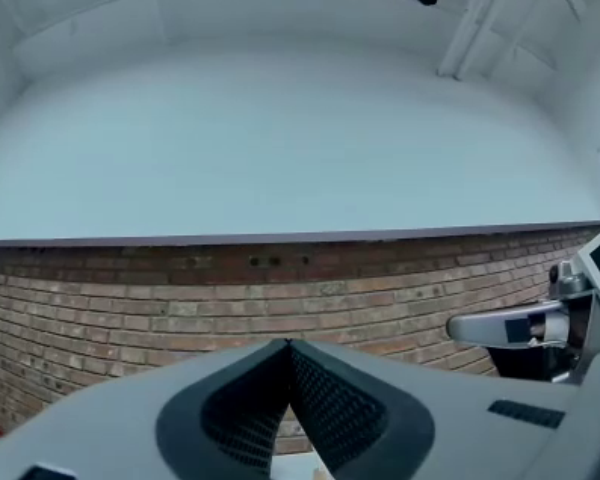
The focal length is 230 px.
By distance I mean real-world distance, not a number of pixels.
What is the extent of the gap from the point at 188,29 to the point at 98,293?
197.7 cm

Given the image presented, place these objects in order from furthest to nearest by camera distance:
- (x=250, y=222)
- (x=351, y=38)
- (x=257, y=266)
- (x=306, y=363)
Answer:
(x=351, y=38), (x=257, y=266), (x=250, y=222), (x=306, y=363)

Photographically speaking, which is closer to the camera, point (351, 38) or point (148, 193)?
point (148, 193)

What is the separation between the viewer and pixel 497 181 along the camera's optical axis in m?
1.031

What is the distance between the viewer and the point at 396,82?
130.1 centimetres

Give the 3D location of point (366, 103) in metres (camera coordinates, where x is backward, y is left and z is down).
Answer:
(-1.145, -0.384, -0.778)

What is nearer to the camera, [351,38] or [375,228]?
[375,228]

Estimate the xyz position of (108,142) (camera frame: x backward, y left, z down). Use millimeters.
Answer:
(-876, 964, -478)

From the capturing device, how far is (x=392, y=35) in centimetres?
143.6

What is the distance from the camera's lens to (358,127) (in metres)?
1.049

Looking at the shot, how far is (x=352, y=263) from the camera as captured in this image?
0.913 metres

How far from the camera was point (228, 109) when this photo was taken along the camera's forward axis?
101.3cm

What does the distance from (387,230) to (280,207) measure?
1.360ft

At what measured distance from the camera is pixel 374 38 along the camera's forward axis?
1.472 m

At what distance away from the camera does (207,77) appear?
44.03 inches

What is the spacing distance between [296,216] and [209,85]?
991 mm

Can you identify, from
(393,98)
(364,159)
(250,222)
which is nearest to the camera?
(250,222)

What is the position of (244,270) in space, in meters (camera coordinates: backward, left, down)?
(-0.859, 0.215, 0.121)

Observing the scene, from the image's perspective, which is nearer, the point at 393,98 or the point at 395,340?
the point at 395,340

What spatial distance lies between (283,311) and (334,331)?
201 mm

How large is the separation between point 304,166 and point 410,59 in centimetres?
166.0

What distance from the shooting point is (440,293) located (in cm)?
89.4

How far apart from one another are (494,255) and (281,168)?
1.176 metres
